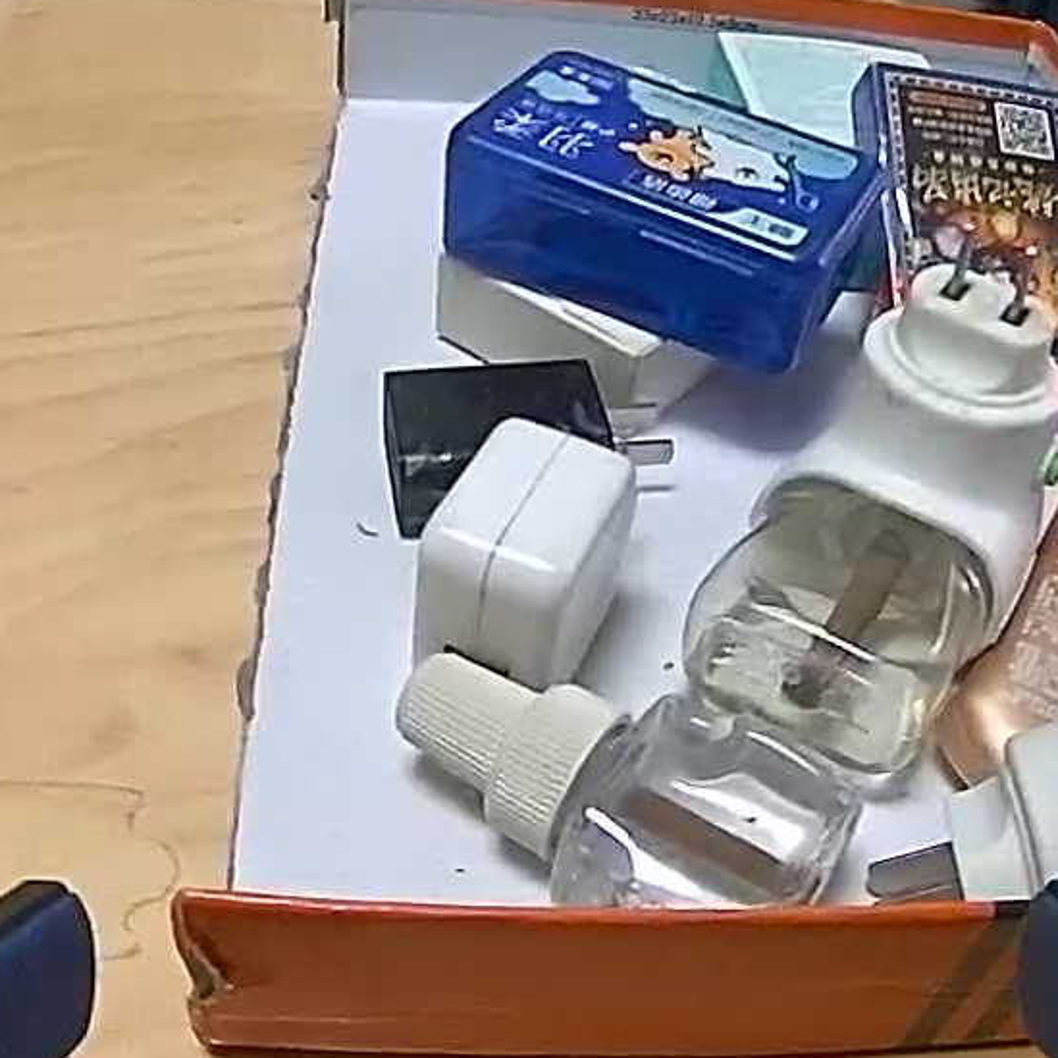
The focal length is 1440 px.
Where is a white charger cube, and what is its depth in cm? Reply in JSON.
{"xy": [519, 559], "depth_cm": 19.5}
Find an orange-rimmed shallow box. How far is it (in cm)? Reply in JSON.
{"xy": [326, 854], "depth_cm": 20.0}
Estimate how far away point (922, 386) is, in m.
0.211
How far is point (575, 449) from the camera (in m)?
0.212
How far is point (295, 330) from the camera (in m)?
0.297
